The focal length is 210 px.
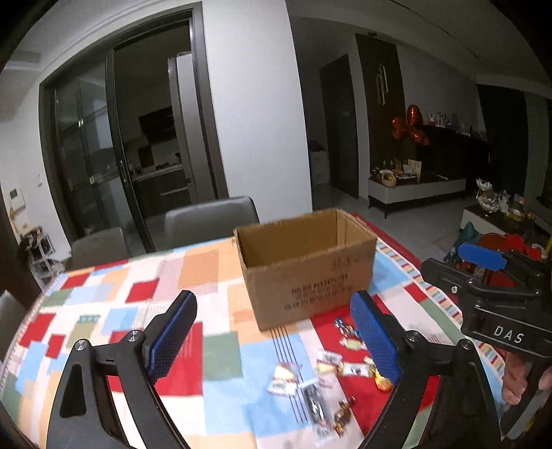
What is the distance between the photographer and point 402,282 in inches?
16.70

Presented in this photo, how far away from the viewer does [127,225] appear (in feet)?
4.76

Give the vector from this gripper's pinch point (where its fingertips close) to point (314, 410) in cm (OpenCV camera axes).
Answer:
(5.7, 20.9, 8.6)

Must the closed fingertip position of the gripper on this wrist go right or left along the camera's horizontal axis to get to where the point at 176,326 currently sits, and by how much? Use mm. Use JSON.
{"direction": "left", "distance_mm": 45}

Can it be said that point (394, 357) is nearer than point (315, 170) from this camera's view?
Yes

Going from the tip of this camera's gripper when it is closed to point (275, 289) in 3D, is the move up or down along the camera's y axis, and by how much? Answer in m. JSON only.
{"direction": "down", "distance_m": 0.050}

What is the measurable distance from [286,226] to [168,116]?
11.267ft

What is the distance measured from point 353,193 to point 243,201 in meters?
2.61

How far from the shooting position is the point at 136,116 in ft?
8.36

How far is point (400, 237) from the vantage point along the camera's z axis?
6.149 ft

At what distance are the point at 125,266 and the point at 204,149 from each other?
1002mm

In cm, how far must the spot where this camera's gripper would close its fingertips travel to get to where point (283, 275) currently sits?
18.8

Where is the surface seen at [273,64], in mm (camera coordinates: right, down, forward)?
(-1, -1129, 1074)

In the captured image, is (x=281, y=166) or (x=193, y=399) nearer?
(x=193, y=399)

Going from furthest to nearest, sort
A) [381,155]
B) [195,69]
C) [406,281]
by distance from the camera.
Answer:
1. [381,155]
2. [195,69]
3. [406,281]

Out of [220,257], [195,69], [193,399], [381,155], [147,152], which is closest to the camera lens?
[193,399]

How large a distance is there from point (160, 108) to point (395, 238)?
3.74 metres

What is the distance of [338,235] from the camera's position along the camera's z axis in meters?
0.48

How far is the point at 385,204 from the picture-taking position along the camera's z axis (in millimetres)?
2256

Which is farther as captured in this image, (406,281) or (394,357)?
(406,281)

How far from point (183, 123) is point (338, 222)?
1.47m

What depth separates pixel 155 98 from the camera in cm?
249.9

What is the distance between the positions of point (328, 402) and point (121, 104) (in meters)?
4.16

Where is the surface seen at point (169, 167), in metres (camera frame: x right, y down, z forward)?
(-1.647, -1.075, 2.970)

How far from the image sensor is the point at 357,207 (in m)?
2.63

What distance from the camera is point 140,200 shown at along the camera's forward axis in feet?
9.91

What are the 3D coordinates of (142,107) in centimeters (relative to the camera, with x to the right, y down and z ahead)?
(-214.2, -207.8, 251.0)
